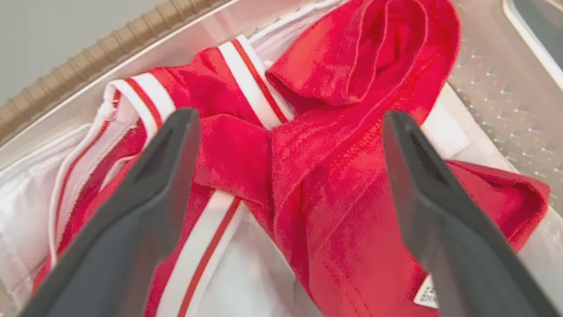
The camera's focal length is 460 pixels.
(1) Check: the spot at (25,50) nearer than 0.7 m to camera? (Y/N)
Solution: Y
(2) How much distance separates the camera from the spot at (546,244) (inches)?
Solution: 9.6 in
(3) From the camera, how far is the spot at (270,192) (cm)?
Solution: 19.8 cm
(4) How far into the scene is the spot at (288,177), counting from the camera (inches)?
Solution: 7.4 in
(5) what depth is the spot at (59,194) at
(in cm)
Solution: 20.4 cm
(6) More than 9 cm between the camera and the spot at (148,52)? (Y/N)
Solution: Y
